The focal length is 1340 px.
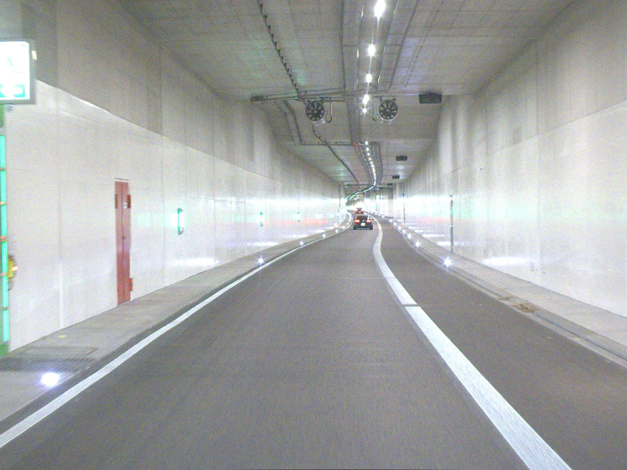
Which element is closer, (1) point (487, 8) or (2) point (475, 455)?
(2) point (475, 455)

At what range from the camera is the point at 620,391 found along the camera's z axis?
462 inches

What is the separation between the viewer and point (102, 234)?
18886mm

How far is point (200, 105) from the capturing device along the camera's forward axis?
1229 inches

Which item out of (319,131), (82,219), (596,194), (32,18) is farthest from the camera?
(319,131)

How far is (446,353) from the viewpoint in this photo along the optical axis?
14.8 m

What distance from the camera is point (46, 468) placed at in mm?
8183

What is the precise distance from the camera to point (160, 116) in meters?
25.1

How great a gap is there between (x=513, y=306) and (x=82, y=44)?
8847mm

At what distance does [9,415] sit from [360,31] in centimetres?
1537

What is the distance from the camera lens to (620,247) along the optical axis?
19809 millimetres

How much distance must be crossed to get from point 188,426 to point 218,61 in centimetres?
2081

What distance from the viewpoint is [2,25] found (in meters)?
13.6

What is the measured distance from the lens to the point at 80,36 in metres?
17.6

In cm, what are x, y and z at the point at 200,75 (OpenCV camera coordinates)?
(-263, -371, 3136)

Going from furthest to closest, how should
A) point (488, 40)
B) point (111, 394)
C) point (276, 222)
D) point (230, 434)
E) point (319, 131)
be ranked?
point (319, 131), point (276, 222), point (488, 40), point (111, 394), point (230, 434)

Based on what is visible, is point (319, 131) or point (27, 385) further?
point (319, 131)

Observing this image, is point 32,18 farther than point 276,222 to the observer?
No

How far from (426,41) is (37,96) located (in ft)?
50.2

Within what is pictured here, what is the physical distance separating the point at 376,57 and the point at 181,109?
4628 millimetres

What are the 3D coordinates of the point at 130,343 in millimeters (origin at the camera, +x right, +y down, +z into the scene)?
(-2117, 1244, 15548)

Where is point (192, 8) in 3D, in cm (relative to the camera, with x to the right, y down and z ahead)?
(-200, -371, 2215)

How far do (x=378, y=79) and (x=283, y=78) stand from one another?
2417mm
